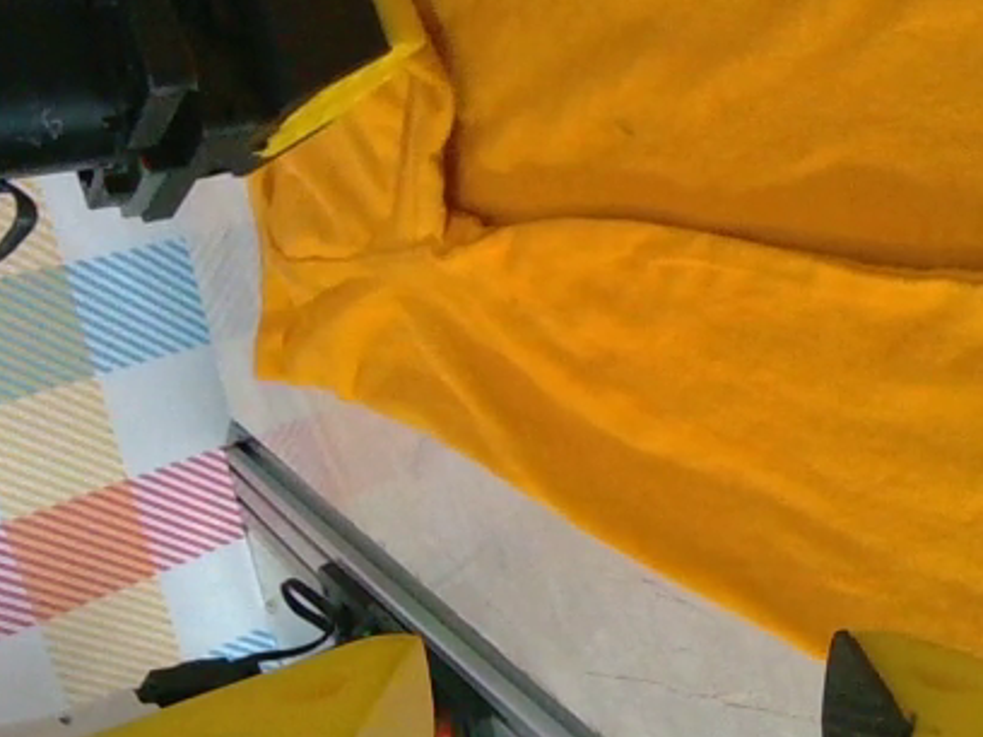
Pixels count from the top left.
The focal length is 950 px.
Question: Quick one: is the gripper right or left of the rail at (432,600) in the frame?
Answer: Right.

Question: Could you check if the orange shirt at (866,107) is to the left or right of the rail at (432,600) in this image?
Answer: Right.

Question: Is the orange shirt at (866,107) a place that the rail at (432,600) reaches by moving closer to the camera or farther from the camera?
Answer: Closer.

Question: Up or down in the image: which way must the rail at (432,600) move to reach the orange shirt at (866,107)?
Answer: Up.

